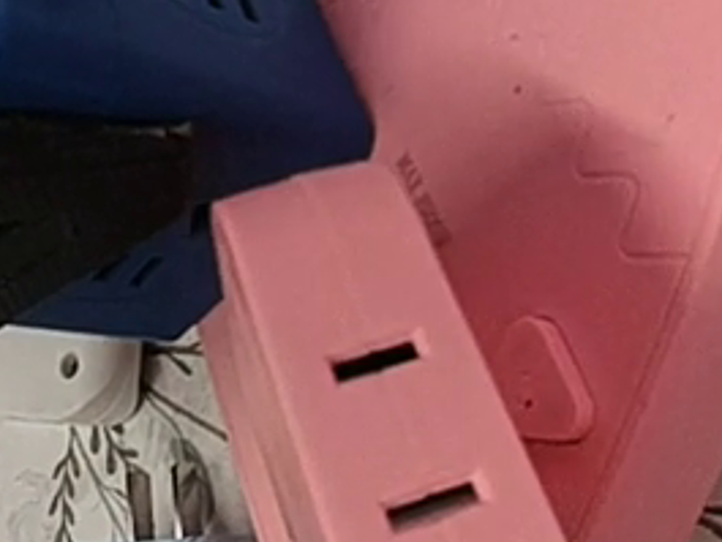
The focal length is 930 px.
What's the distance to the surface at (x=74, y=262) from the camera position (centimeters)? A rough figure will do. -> 11 centimeters
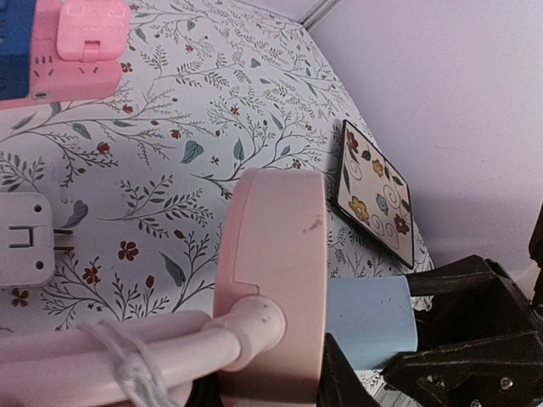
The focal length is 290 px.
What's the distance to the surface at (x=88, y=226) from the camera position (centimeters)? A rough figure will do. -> 19 centimeters
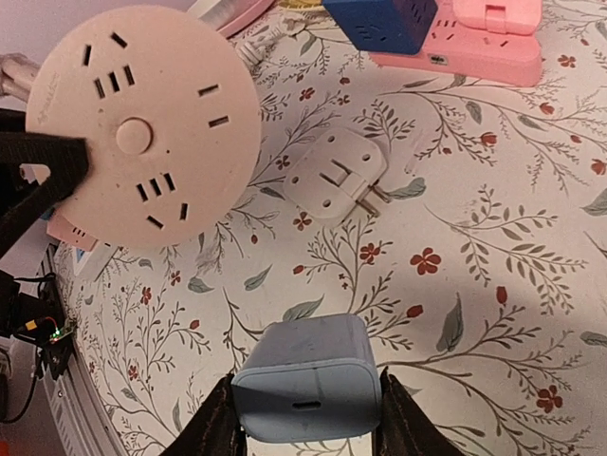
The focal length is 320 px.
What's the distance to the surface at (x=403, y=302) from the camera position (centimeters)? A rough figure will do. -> 17 centimeters
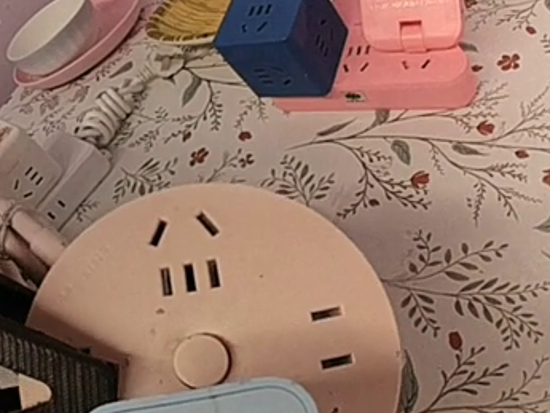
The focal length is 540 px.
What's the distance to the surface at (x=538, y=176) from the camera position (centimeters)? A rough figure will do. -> 28 centimeters
